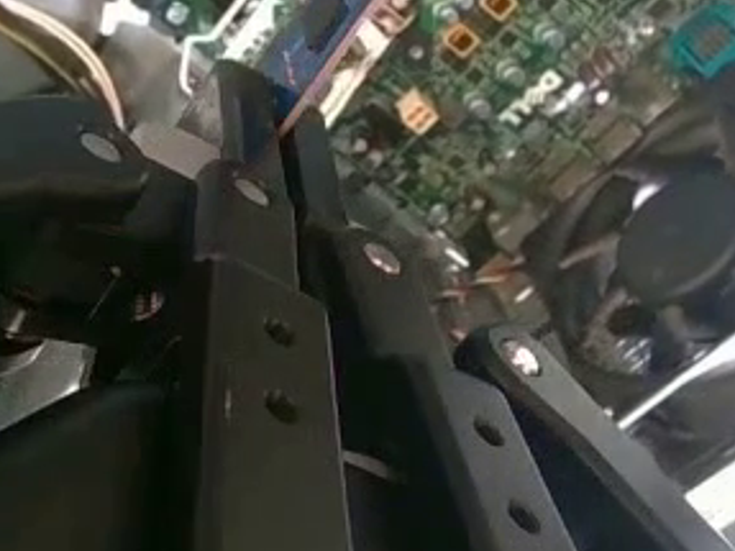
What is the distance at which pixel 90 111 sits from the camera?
113 millimetres

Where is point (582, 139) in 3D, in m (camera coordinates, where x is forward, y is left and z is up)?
(0.398, -0.081, 0.053)

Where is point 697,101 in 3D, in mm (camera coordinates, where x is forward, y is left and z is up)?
(332, -103, 56)

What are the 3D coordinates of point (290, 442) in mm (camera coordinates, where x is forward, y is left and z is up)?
(80, 6, -13)

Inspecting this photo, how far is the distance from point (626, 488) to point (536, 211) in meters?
0.297

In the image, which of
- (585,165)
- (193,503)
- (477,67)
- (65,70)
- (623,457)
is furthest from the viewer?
(585,165)

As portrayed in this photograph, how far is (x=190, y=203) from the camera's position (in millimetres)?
115

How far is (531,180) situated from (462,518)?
33.3 centimetres

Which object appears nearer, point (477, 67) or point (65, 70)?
point (65, 70)

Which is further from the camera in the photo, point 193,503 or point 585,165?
point 585,165

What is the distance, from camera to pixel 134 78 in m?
0.369

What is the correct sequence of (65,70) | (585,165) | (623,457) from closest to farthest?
(623,457), (65,70), (585,165)

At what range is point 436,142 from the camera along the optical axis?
1.283 feet

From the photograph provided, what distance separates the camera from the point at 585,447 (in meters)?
0.110

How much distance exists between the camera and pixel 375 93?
375 millimetres

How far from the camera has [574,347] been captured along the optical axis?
1.036 feet

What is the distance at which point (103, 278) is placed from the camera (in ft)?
0.354

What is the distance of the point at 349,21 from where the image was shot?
0.145m

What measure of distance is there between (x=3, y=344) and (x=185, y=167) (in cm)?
3.2

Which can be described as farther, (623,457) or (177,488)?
(623,457)

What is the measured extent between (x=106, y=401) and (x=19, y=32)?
0.299 meters

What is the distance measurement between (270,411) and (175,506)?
0.014 m

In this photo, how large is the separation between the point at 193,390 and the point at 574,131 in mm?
334
